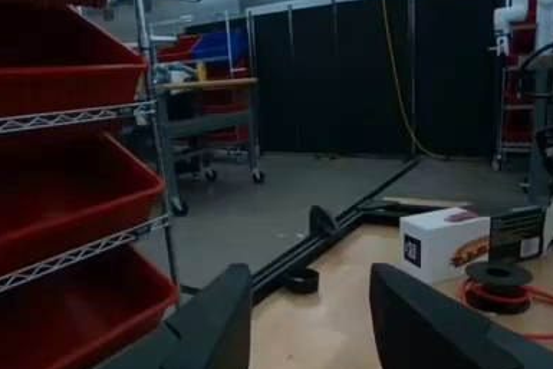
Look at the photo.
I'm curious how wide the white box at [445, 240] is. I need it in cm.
10.6

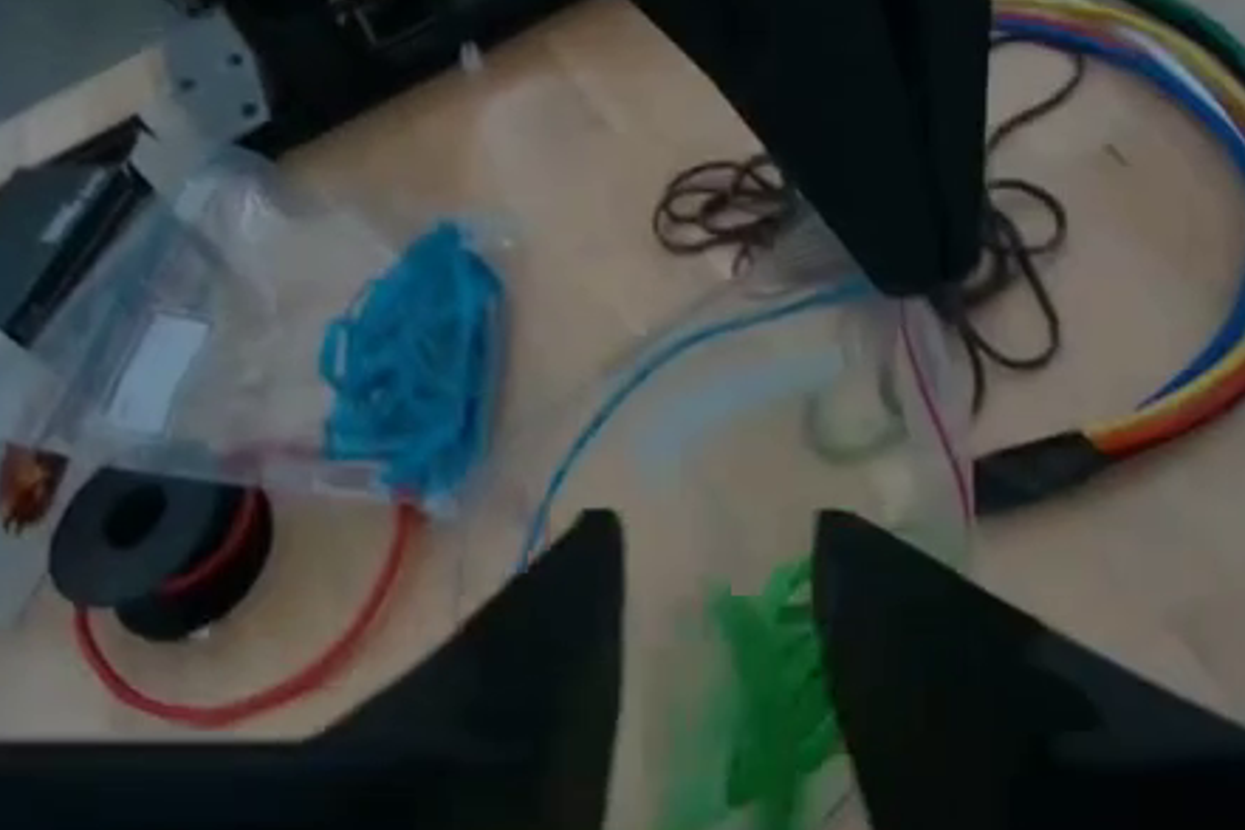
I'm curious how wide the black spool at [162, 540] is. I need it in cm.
7.2

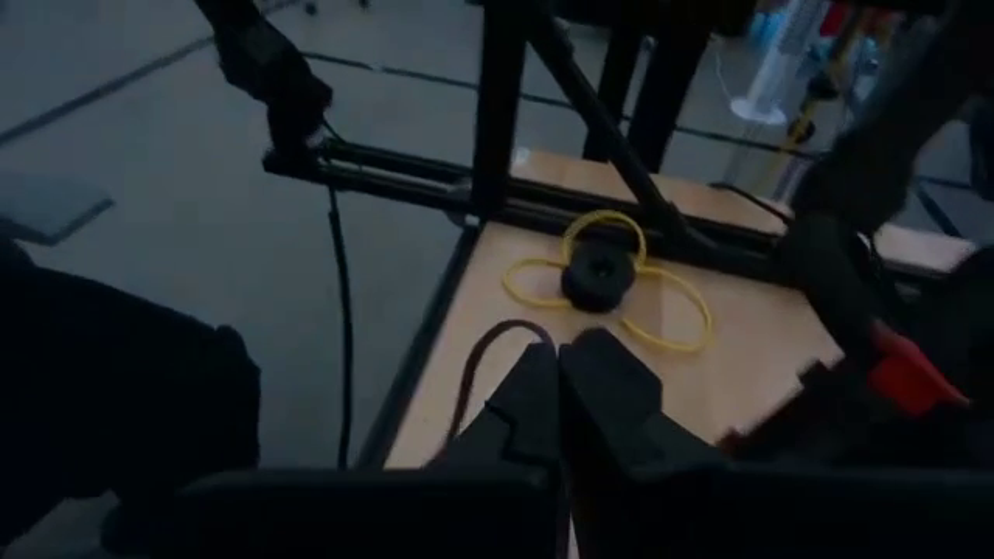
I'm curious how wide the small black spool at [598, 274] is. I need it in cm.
5.9

